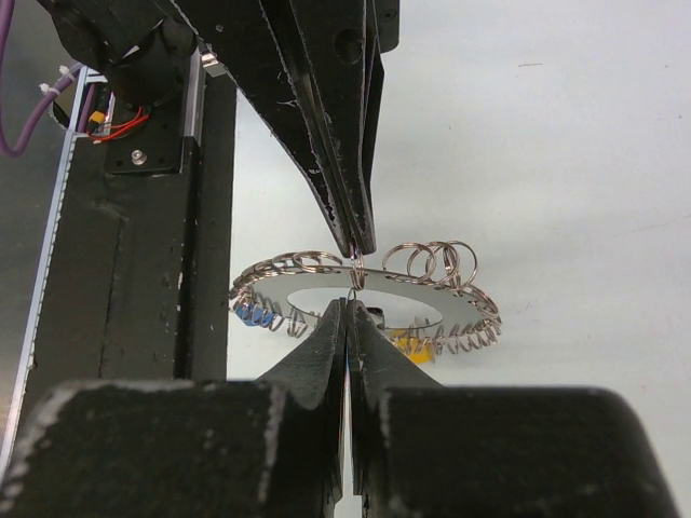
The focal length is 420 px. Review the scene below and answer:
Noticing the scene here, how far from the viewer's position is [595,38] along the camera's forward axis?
0.462 meters

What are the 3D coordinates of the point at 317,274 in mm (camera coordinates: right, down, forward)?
(-15, 6, 193)

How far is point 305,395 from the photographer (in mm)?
71

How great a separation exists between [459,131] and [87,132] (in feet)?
1.218

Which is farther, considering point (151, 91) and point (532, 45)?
point (532, 45)

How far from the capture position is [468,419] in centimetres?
3.3

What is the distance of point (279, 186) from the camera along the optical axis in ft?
1.317

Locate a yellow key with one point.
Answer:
(417, 344)

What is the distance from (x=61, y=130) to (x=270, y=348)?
1.040 feet

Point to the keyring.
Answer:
[437,299]

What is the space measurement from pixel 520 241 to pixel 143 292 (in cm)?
33.7

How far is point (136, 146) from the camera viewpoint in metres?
0.409

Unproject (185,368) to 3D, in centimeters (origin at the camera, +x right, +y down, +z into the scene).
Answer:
(-13.8, 8.9, 35.0)

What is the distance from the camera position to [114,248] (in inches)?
14.83

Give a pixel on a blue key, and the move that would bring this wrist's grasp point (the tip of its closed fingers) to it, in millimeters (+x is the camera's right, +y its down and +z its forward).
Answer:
(252, 314), offset (-56, 14, 95)

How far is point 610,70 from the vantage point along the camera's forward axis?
0.447m

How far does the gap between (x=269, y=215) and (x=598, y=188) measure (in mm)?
312

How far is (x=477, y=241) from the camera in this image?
38.0 centimetres

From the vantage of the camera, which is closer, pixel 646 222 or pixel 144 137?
pixel 646 222

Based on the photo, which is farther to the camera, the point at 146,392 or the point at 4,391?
the point at 4,391
